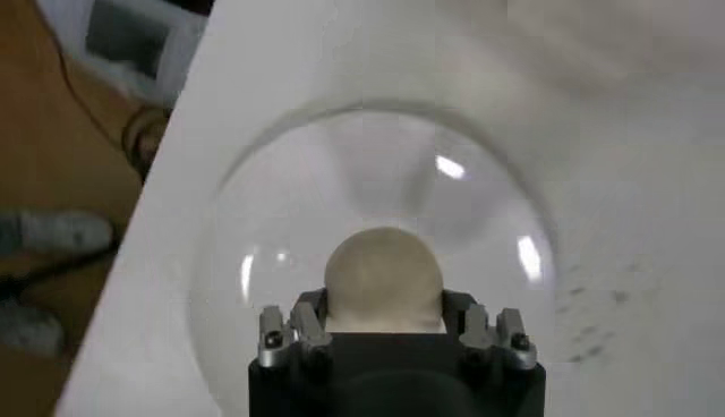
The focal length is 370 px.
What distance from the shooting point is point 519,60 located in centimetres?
35.4

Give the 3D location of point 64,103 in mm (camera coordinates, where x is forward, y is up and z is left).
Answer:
(986, 285, 812)

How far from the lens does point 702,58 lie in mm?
362

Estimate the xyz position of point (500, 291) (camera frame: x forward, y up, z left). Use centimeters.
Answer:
(36.3, -8.0, -13.1)

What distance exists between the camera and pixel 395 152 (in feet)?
1.130

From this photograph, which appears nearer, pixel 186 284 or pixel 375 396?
pixel 375 396

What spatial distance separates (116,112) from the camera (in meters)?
0.989

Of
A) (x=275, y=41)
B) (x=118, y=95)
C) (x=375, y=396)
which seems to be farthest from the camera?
(x=118, y=95)

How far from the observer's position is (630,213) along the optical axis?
369 mm

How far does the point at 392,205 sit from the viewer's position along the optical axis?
14.02 inches

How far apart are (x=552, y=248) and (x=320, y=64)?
0.948 ft

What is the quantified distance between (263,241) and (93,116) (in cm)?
94.3

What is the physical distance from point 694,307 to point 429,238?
28.7 cm

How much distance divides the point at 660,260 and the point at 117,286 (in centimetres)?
54.2

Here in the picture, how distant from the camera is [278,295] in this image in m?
0.359

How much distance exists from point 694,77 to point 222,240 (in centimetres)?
48.7

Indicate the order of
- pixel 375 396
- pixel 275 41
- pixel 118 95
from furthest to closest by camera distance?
1. pixel 118 95
2. pixel 275 41
3. pixel 375 396

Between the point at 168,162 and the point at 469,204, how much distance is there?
0.948ft

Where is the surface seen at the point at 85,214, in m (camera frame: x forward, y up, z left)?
(1.000, -0.013, 0.765)

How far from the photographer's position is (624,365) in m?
0.380

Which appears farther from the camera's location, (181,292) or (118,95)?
(118,95)

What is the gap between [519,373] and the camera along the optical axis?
0.482 feet

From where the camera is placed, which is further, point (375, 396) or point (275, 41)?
point (275, 41)
